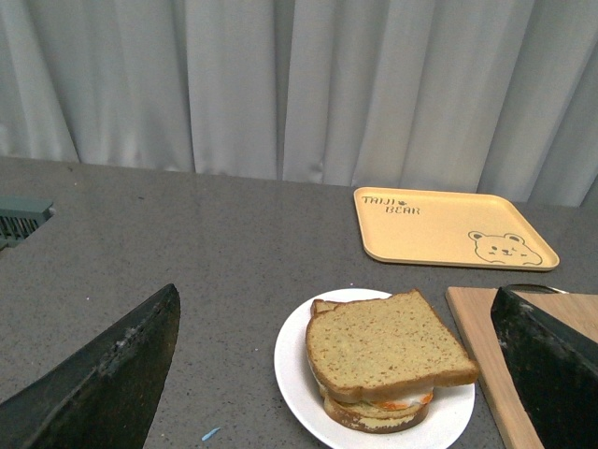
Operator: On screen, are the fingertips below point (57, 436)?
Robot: No.
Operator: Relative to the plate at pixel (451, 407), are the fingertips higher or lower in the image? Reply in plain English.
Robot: In the image, the fingertips appear higher than the plate at pixel (451, 407).
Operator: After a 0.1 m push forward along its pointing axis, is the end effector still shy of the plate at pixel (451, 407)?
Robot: Yes
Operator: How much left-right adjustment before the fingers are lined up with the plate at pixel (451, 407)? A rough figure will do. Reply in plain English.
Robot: Approximately 0.13 m to the right.
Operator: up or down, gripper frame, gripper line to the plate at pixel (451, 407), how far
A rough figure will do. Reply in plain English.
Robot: About 0.24 m down.
